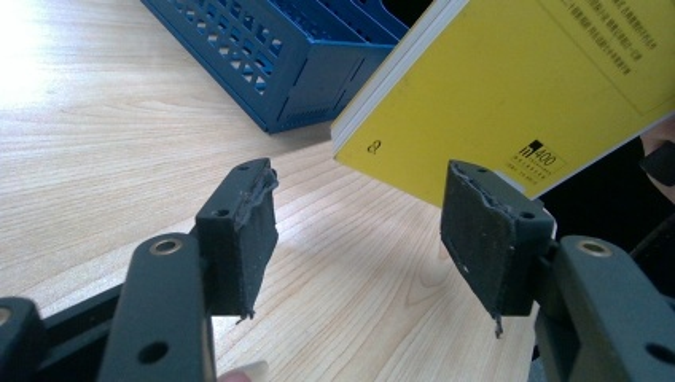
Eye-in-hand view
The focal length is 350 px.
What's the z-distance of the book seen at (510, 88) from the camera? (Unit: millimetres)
About 179 mm

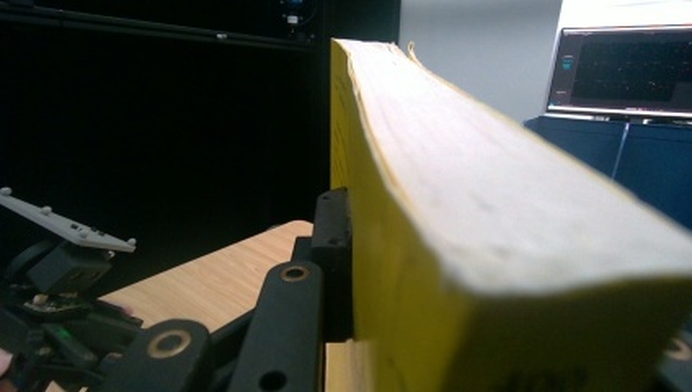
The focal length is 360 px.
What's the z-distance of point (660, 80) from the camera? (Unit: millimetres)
About 1429 mm

